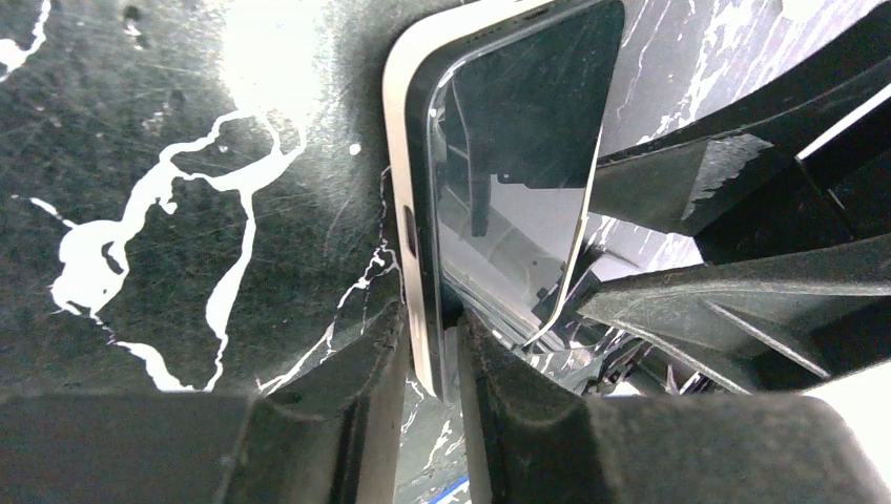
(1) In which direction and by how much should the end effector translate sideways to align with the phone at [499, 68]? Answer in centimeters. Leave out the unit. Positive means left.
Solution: -1.6
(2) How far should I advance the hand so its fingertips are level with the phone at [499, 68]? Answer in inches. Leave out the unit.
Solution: 0.4
